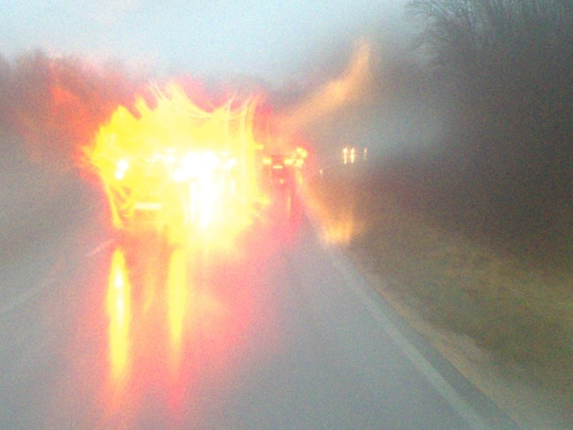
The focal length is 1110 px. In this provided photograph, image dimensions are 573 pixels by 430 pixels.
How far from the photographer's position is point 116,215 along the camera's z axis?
2079 cm

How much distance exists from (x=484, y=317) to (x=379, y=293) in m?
2.52

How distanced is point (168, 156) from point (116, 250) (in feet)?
6.47

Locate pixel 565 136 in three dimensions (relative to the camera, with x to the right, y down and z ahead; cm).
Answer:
(601, -162, 2410)

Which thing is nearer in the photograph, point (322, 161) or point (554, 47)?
point (554, 47)

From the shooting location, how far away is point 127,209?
2083 cm

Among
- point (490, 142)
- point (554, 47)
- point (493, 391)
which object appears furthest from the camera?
point (490, 142)

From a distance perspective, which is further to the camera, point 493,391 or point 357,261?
point 357,261

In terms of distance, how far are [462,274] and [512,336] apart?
422cm

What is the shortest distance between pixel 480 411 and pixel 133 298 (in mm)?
14486

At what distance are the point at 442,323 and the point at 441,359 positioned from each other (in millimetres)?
2352

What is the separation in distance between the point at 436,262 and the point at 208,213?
5784mm

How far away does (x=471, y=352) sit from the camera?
31.2 feet

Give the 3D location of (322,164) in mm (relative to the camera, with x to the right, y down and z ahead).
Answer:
(1807, -2426, 55848)

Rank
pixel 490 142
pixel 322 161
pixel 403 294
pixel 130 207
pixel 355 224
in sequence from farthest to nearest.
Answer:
pixel 322 161, pixel 490 142, pixel 355 224, pixel 130 207, pixel 403 294

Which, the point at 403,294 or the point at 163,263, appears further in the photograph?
the point at 163,263

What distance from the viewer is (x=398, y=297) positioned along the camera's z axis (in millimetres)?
12855

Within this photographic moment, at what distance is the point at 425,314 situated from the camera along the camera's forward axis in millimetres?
11244

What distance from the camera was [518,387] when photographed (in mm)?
8243

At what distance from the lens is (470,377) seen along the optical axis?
8394 mm

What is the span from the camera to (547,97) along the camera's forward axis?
88.9 ft

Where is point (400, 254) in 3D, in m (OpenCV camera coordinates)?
(1.82, 0.59, 17.90)

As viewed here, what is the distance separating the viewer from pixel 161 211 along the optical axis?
2087 centimetres
